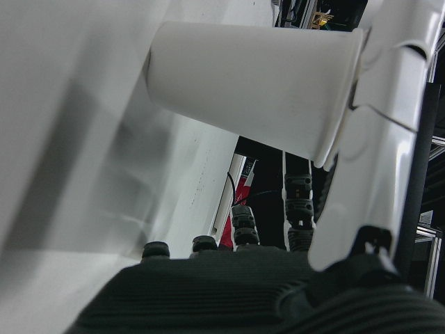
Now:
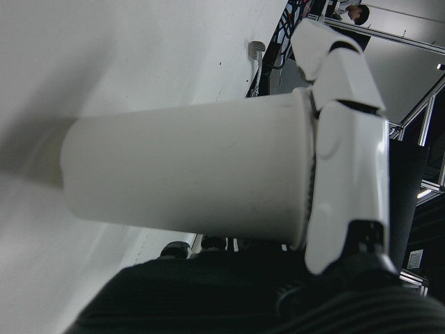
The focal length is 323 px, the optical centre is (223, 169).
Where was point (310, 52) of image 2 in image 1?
out of view
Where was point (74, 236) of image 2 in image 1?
[172, 133]
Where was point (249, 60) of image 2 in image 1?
[271, 6]
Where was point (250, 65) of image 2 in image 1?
[272, 12]
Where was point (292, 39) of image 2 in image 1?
out of view
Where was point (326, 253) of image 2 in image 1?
on the gripper
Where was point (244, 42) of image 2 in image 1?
out of view
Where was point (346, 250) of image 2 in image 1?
on the gripper
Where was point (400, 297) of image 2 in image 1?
on the gripper
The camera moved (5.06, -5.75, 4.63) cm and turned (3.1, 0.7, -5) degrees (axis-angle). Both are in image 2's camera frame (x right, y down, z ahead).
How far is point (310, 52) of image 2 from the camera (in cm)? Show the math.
Match in image 1: out of view, so can't triangulate
Depth by eye ≈ 10.8 cm
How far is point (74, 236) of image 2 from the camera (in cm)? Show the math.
Match in image 1: (172, 133)
Lens distortion: small
With the camera's turn undone = (172, 133) rotated by (-3.1, -0.7, 5) degrees = (171, 146)
Shift in x = 171 - 74 = 97 px
Pixels from centre = 171 - 223 = -52 px
Depth = (focal length × move right - pixels from centre × move ahead) / shift = (323 × 5.06 - (-52) × 4.63) / 97 = (1634.38 - (-240.76)) / 97 = 1875.14 / 97 = 19.3 cm
